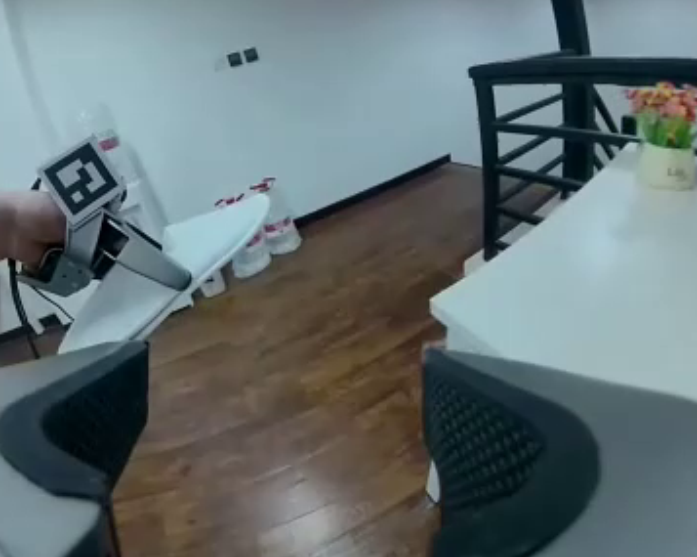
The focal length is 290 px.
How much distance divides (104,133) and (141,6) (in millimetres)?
1029

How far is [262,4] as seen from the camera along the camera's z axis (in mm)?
1497

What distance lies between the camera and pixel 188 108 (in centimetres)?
161.2

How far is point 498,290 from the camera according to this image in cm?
40.1

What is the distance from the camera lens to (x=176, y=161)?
1738 mm

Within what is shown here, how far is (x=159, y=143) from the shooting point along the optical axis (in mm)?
1616

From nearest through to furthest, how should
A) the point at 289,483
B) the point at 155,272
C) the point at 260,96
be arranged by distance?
the point at 155,272
the point at 289,483
the point at 260,96

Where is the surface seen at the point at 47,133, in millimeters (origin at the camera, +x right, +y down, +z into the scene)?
(-1999, -879, 1167)

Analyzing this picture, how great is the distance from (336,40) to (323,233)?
1615mm

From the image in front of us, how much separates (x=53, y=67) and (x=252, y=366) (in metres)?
2.311

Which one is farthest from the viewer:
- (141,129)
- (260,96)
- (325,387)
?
(260,96)

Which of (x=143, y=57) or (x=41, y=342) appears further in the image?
(x=41, y=342)

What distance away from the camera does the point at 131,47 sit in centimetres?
121.5

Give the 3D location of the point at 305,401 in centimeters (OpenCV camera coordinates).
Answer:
(-16.1, 51.2, 121.2)

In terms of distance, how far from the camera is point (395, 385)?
3.969 ft

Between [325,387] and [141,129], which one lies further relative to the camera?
[141,129]

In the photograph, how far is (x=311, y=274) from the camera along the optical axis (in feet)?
6.378

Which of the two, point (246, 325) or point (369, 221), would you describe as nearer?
point (246, 325)

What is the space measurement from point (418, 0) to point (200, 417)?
3.560 metres

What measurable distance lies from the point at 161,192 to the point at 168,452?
166.8 cm

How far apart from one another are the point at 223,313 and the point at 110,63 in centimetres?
187.9

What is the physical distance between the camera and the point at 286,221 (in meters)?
2.136

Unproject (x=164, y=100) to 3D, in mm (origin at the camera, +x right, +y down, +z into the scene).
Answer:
(-1232, -1187, 1503)
